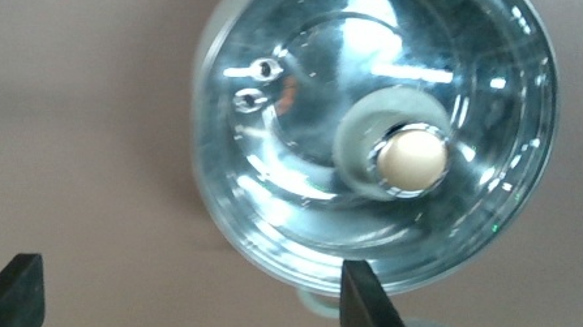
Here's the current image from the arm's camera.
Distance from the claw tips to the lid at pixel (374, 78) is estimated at 285 millimetres.
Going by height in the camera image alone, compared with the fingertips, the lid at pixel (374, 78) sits higher.
